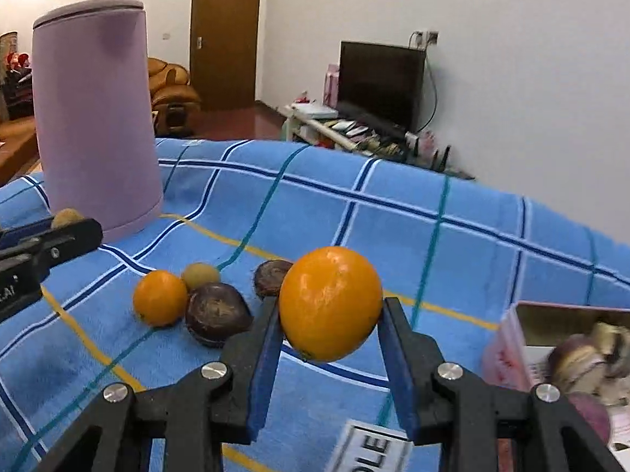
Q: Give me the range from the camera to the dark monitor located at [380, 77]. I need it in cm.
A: 177.1cm.
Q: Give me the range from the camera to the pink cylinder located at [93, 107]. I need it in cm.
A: 22.7cm.
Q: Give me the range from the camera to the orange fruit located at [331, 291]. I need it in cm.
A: 10.4cm.
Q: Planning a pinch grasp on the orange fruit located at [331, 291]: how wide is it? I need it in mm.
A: 34mm.
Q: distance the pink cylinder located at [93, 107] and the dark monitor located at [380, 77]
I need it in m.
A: 1.775m.
